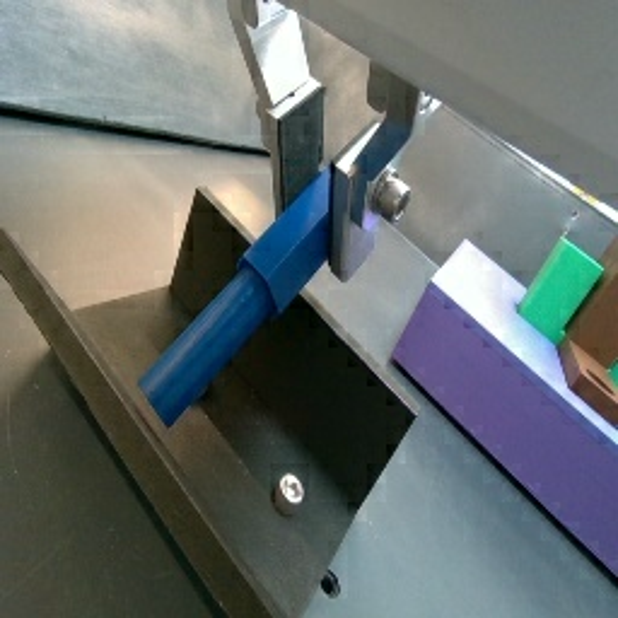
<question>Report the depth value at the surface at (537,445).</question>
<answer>23.1 cm</answer>
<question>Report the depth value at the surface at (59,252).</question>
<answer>17.7 cm</answer>
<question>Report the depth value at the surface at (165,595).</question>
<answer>10.7 cm</answer>
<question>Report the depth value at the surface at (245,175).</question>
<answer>38.5 cm</answer>
